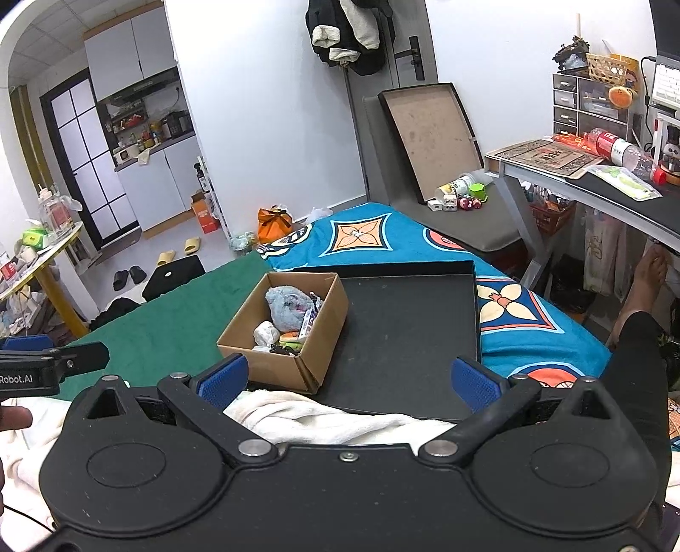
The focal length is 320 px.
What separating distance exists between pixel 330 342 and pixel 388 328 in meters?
0.11

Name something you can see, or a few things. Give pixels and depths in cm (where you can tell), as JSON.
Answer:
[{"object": "brown cardboard box", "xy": [272, 365], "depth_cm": 42.7}, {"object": "small packet", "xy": [309, 322]}, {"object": "burger-shaped toy", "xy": [291, 340], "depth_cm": 50.8}, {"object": "cream fluffy cloth", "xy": [323, 418], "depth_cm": 38.5}, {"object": "grey-blue plush toy", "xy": [287, 307], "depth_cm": 53.6}, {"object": "black tray", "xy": [404, 331], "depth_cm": 53.1}]

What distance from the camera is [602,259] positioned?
611mm

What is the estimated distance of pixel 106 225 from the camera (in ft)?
8.41

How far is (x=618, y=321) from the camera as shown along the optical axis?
465 mm

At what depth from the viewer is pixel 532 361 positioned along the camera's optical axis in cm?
42.0

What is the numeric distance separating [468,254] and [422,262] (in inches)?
4.85

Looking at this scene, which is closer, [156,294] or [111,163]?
[156,294]

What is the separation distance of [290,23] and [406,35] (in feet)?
2.26

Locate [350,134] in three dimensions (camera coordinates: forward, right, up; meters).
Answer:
(1.778, 0.011, 0.876)

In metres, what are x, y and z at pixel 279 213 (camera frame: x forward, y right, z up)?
(1.604, -0.365, 0.347)

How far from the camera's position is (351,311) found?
601mm

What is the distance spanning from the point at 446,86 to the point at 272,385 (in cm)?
113.7

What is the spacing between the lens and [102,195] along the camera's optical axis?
240.4 centimetres

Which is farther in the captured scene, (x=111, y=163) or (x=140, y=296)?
(x=111, y=163)

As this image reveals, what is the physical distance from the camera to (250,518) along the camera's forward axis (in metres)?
0.04

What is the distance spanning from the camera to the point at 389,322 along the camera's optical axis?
558mm

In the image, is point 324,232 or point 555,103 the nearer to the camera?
point 555,103
